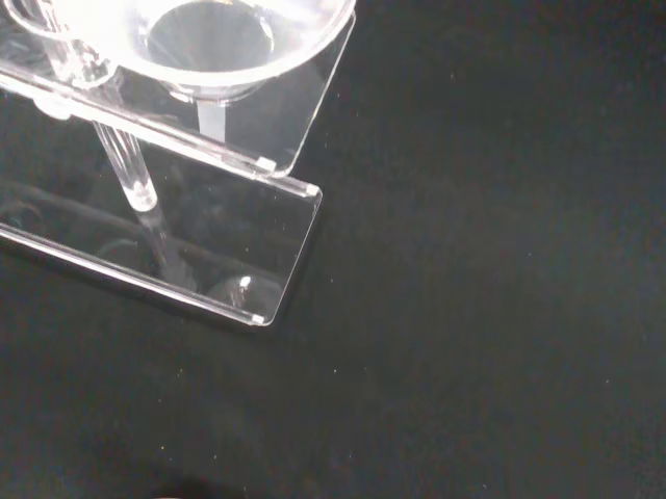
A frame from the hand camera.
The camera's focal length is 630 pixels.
**Question:** Let me know the depth of the spot at [564, 85]. (Unit: mm)
**Answer:** approximately 453 mm

**Question:** distance camera the spot at [566, 50]
(Unit: mm)
**Answer:** approximately 465 mm

**Question:** From where this photo was taken, how far away is the spot at [593, 208], in mm?
**Answer:** approximately 419 mm

**Question:** How far back from the lens is the spot at [415, 100], in mm?
**Answer:** approximately 436 mm

**Question:** Range to the spot at [489, 253], in mm?
**Answer:** approximately 399 mm

**Question:** Please verify whether the lens is less than 600 mm from the spot at [496, 382].
**Answer:** yes

**Question:** How far away does the spot at [30, 174] sit from the point where this was shot, in mm?
**Answer:** approximately 385 mm

